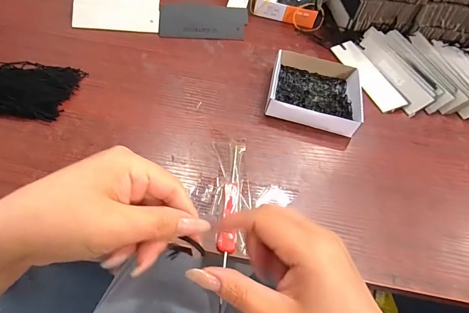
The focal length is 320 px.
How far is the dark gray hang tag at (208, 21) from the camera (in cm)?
48.7
